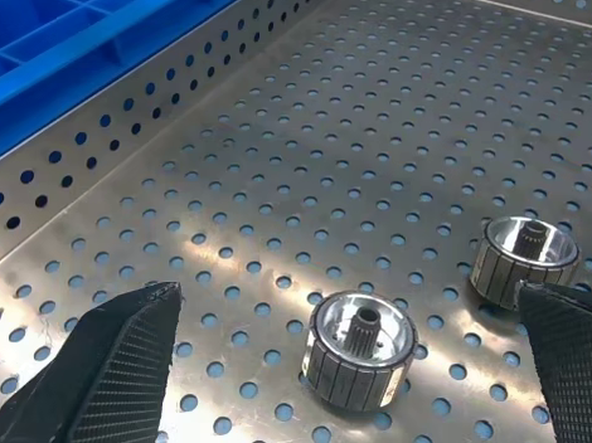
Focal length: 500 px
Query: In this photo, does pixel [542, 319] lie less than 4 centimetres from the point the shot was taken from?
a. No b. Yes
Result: a
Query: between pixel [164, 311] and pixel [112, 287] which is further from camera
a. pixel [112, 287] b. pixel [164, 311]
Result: a
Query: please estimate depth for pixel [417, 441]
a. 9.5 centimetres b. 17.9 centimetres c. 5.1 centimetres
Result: b
